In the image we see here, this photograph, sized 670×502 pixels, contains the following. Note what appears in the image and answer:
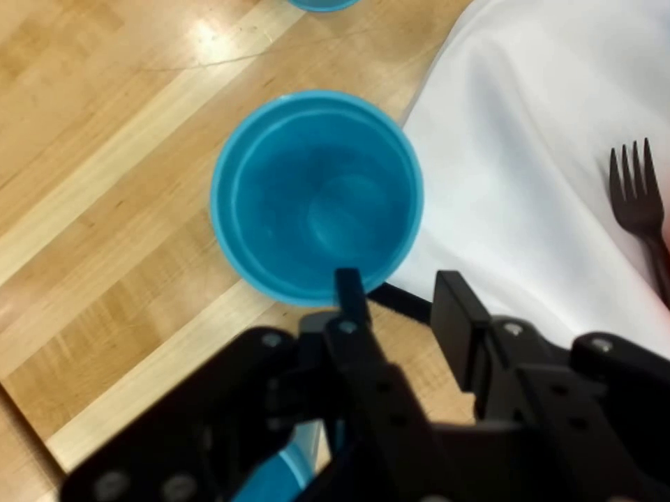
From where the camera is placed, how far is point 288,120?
19.5 centimetres

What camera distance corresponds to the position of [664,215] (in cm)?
30.3

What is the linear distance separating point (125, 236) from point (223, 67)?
12.9 cm

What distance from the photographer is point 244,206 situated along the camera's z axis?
0.657ft

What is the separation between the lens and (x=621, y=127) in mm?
308

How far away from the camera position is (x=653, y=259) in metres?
0.305

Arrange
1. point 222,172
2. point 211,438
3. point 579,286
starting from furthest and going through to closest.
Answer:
point 579,286, point 222,172, point 211,438

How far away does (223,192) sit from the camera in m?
0.188

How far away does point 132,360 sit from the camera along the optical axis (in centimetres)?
33.6

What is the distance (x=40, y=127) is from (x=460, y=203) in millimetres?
286

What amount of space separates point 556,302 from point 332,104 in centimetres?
19.7

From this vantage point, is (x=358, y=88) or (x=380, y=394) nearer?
(x=380, y=394)

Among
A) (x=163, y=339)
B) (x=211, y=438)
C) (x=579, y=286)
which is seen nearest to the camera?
(x=211, y=438)

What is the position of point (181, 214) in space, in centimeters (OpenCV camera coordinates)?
(-10.2, -2.4, 33.3)

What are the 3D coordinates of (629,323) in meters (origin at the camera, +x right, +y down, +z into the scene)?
(0.169, 0.042, 0.303)

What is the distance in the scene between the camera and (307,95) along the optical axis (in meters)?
0.183

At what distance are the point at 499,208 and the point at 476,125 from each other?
0.052m

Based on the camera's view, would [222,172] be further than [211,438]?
Yes

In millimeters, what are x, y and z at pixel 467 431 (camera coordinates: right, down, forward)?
(24, 33, 95)

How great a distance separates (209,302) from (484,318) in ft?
0.755

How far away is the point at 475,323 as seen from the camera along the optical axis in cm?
13.6

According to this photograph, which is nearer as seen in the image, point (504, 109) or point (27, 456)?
point (504, 109)

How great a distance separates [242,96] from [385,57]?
0.094m
